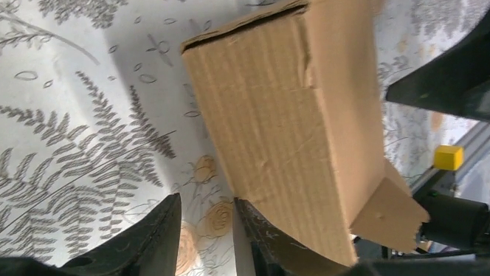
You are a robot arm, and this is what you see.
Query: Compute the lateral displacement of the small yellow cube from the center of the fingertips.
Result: Roughly 0.321 m right.
